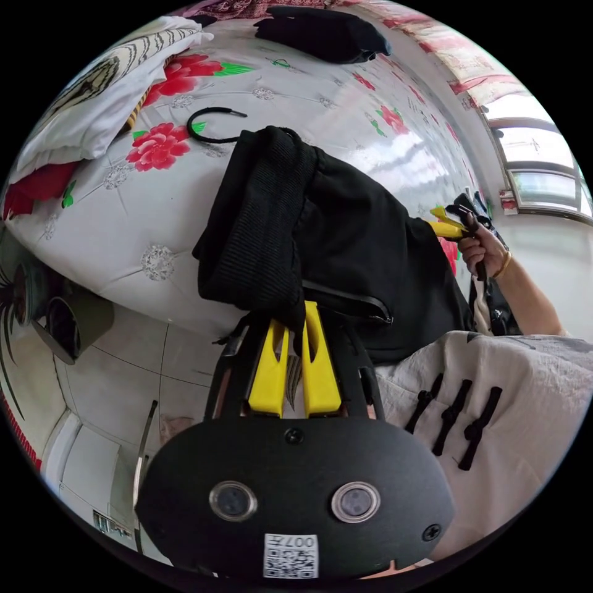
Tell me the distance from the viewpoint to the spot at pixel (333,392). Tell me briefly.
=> Maybe 6.5 centimetres.
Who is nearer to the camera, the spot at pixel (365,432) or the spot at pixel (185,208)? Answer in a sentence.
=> The spot at pixel (365,432) is in front.
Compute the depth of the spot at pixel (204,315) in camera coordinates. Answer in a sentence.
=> It's roughly 15.7 centimetres from the lens.
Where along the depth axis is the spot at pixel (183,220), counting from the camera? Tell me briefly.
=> Estimated at 13.1 centimetres.
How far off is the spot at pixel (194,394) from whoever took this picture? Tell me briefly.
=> 88.5 centimetres or so.
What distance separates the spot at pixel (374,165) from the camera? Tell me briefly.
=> 23.2 centimetres or so.
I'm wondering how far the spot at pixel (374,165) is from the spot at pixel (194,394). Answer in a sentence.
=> The distance is about 131.9 centimetres.
